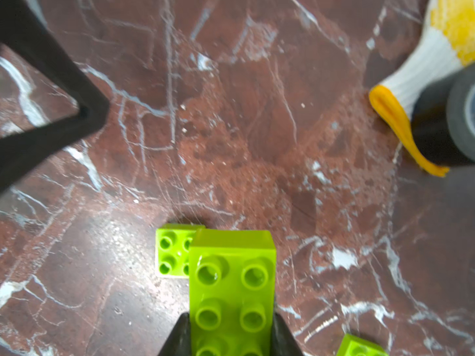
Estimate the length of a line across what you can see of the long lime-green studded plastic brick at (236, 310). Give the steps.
Physical size ~ 3.0 cm
Edge pixels: (190, 310), (272, 310)
Size in the image = 272 - 190 = 82 px
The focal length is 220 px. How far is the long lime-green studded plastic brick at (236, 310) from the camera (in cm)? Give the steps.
Depth = focal length * physical size / size in the image = 220 * 3.0 / 82 = 8.0 cm
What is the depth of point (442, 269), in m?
0.173
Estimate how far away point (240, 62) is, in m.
0.160
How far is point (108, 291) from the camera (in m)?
0.174
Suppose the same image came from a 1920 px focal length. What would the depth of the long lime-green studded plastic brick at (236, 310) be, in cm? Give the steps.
Depth = focal length * physical size / size in the image = 1920 * 3.0 / 82 = 70.2 cm
